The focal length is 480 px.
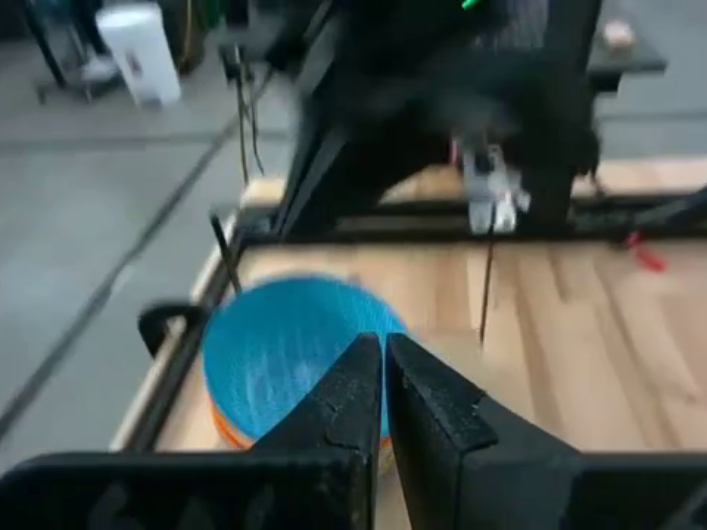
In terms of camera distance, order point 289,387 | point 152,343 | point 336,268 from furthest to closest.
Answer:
point 336,268 → point 152,343 → point 289,387

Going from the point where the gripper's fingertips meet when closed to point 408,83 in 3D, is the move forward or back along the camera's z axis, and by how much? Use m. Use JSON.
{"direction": "forward", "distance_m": 0.062}

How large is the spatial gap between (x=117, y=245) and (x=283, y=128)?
122.7 centimetres

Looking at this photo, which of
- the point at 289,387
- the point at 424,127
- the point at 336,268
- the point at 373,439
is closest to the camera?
the point at 373,439

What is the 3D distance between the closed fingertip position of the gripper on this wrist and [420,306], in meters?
0.394

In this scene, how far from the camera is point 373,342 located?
0.329 ft

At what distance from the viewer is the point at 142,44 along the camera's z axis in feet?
10.704

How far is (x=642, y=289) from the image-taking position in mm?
483

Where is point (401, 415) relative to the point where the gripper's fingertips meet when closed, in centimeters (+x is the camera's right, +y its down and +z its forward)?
(0.2, 0.7, -2.3)

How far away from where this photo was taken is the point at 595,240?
54.5cm

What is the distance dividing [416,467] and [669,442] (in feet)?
1.239

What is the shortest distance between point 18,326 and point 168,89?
2.266 metres

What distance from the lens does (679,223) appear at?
0.523 meters

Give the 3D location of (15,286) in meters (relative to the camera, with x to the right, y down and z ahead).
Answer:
(-1.485, 0.094, 2.032)

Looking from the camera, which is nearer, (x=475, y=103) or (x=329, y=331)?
(x=475, y=103)

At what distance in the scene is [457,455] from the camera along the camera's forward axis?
0.059 m

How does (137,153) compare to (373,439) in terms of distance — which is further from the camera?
(137,153)

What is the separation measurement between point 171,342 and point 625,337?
0.436 metres

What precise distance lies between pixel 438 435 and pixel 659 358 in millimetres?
438

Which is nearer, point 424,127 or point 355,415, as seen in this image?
point 355,415

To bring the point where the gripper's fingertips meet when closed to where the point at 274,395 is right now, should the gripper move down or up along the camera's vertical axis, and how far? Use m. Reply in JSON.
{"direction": "down", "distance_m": 0.053}

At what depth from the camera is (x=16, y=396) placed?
155.3 cm

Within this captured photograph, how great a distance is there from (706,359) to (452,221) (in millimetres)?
282

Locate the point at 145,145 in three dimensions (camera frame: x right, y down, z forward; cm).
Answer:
(-135.3, -77.8, 305.0)

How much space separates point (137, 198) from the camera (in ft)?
8.302

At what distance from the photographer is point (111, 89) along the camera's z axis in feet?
12.930

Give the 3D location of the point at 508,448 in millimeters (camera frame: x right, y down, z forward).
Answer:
(19, 23, 59)
